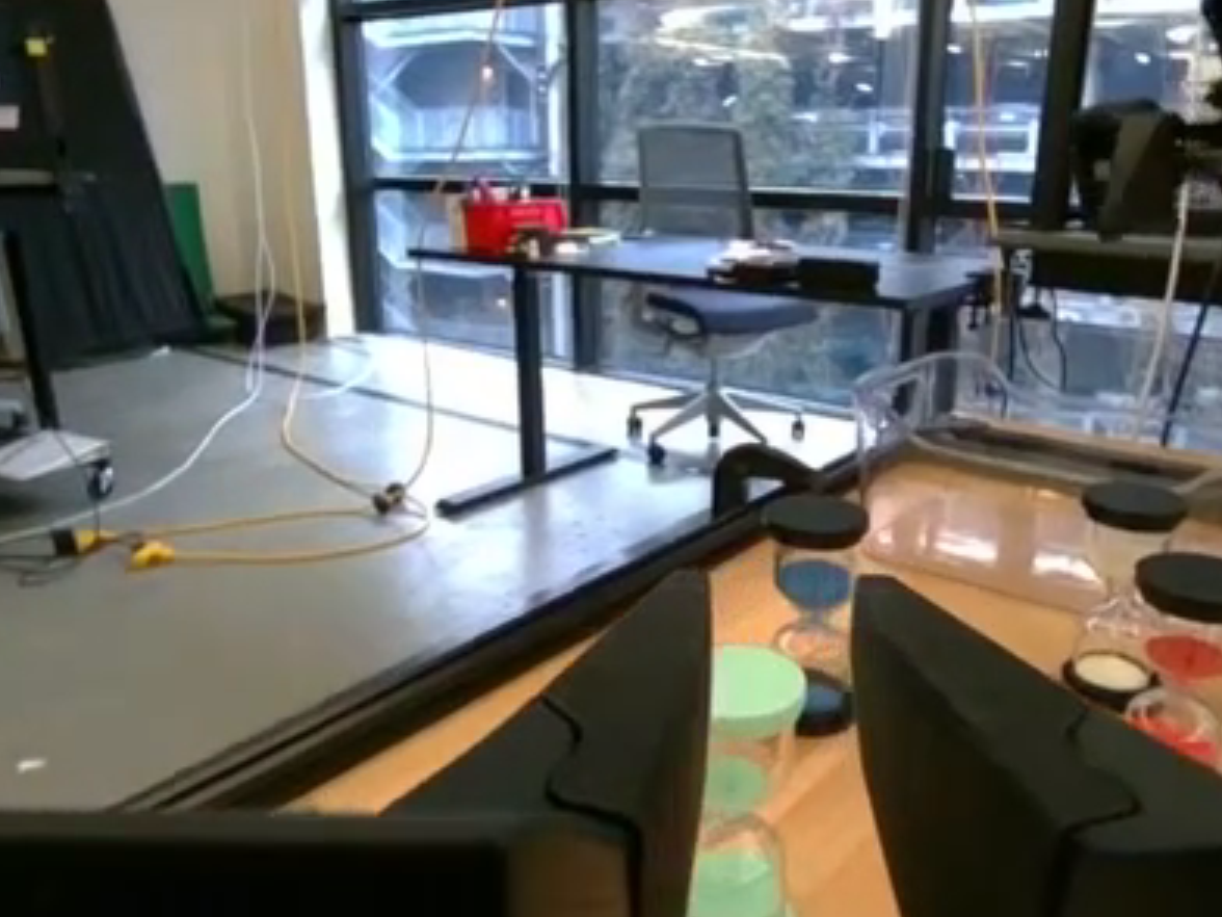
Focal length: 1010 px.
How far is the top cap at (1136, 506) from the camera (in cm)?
43.1
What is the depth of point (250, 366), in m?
4.713
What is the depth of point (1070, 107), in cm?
121.9
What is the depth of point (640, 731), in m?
0.069
